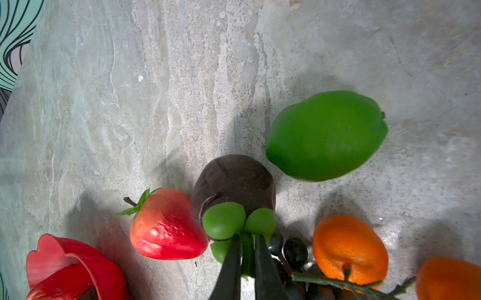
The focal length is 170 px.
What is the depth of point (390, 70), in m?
0.109
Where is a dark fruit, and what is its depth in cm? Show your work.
Position in the image: (294, 247)
Endpoints: (285, 259), (305, 246)
Size in pixels = sqrt((305 - 285)^2 + (259 - 246)^2) = 24 px
True size ≈ 1.8 cm
Depth = focal length * true size / size in pixels = 170 * 1.8 / 24 = 12.8 cm
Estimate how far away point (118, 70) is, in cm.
22.0
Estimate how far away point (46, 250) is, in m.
0.240
